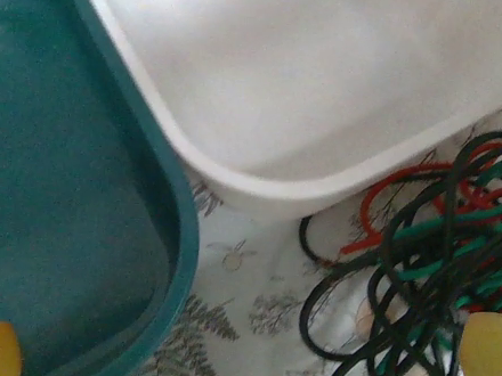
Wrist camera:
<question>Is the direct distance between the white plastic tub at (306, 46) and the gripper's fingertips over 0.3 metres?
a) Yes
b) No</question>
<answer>b) No</answer>
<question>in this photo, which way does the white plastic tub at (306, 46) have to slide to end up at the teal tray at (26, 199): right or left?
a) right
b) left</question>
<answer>b) left</answer>
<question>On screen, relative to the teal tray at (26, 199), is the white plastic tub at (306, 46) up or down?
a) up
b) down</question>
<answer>a) up</answer>
